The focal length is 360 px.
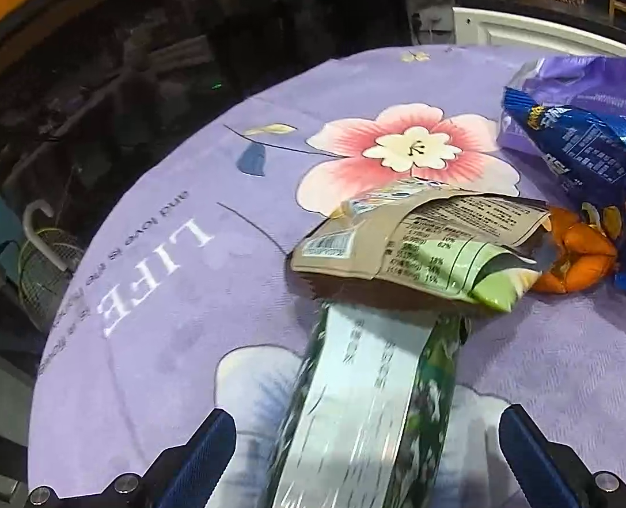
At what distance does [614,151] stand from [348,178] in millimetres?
166

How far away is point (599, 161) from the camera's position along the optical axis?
4.20 inches

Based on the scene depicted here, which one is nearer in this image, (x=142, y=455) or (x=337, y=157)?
(x=142, y=455)

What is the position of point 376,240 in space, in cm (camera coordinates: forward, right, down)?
(11.2, 2.0, -0.5)

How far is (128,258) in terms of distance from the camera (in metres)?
0.25

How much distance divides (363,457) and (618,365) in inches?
4.88

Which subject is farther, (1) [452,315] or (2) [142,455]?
(2) [142,455]

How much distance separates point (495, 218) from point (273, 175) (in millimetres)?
179

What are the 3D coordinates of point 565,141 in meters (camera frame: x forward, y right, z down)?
(0.116, 0.102, -0.053)

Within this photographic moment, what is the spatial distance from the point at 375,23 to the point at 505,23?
0.69 metres

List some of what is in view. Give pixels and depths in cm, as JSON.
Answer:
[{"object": "blue wrapper", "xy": [620, 197], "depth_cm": 10.6}, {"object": "green-and-silver wrapper", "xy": [349, 479], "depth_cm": 7.6}]

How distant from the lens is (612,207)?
116 mm

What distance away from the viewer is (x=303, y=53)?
4.114 feet

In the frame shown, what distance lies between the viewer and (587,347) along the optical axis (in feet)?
0.38

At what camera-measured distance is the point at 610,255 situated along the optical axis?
0.384ft

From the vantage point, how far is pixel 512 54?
0.35 meters

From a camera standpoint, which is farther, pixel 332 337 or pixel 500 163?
pixel 500 163

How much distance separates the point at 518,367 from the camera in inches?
4.84
